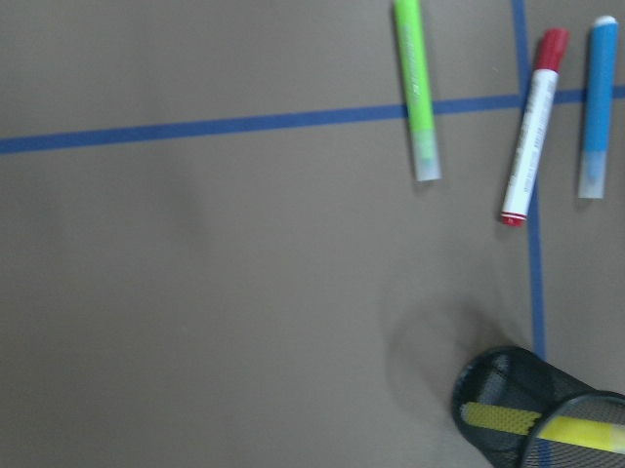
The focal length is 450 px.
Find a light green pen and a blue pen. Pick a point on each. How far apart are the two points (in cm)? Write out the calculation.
Light green pen: pixel (420, 88), depth ≈ 31.1 cm
Blue pen: pixel (604, 34), depth ≈ 32.5 cm
Gap across the image ≈ 14.3 cm
Depth gap = 32.5 − 31.1 = 1.4 cm
Total distance = √(gap across the image² + depth gap²) = √(14.3² + 1.4²) = 14.4 cm
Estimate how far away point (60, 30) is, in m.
0.29
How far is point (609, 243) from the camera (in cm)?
34.7
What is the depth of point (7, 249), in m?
0.30
